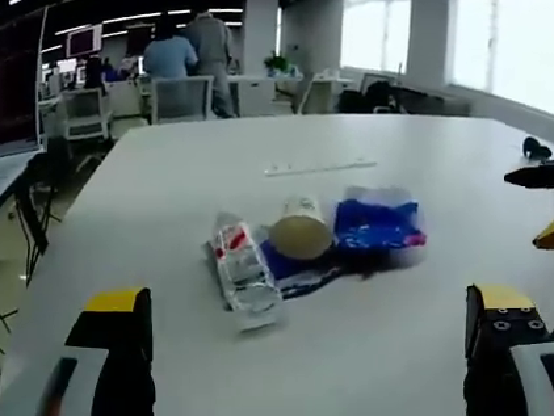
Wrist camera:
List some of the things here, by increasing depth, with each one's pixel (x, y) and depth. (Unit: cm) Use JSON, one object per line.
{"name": "beige paper cup", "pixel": [302, 234], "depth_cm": 33.4}
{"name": "blue plastic wrapper", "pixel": [281, 267], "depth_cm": 33.8}
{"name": "blue plastic wrapper", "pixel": [360, 226], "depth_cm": 37.4}
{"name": "office chair", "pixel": [189, 99], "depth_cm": 183.0}
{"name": "office chair", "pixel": [85, 116], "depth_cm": 206.3}
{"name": "black monitor", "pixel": [87, 41], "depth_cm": 222.3}
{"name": "black monitor", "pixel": [138, 38], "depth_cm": 258.5}
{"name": "green potted plant", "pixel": [276, 64], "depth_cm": 356.2}

